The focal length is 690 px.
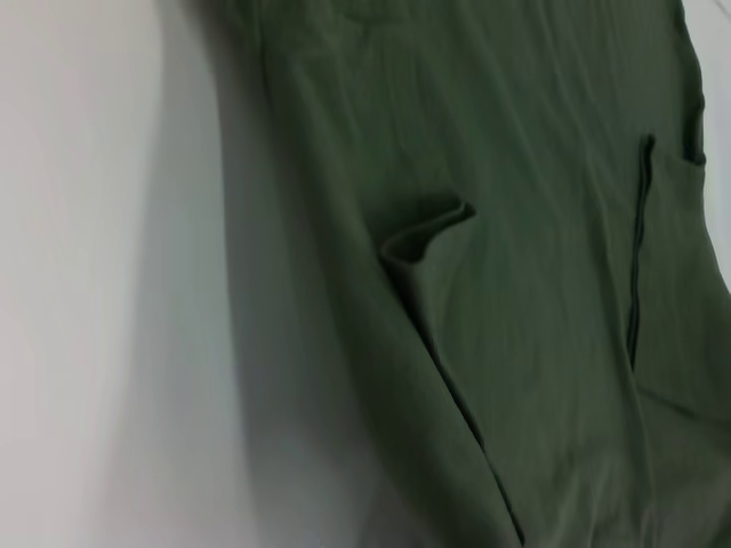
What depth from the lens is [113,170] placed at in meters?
0.191

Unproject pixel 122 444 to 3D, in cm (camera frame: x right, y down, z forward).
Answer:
(-6.2, 4.4, 18.5)

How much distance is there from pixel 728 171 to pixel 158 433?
0.638 meters

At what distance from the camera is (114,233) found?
0.622 ft

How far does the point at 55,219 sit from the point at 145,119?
0.134 ft

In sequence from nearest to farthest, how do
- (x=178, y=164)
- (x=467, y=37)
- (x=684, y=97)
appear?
1. (x=178, y=164)
2. (x=467, y=37)
3. (x=684, y=97)

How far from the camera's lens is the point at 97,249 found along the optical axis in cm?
18.6

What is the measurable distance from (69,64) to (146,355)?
0.263 ft

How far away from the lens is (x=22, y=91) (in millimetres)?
176

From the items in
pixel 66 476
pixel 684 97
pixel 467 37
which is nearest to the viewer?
pixel 66 476

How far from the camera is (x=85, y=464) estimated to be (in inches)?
6.99

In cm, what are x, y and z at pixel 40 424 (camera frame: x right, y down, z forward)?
(-7.7, 3.5, 17.0)

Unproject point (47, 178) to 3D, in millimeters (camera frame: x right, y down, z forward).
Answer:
(-79, -25, 178)

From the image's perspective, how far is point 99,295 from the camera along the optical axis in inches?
7.28

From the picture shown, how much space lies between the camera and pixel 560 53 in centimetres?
41.1

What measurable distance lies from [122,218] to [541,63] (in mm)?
283

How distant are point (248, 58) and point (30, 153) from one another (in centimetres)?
8.3

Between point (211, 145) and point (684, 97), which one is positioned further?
point (684, 97)

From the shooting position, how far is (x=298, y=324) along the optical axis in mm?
236

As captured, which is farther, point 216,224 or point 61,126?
point 216,224

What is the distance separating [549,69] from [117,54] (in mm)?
276

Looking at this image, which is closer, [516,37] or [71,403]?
[71,403]

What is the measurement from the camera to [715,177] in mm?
631
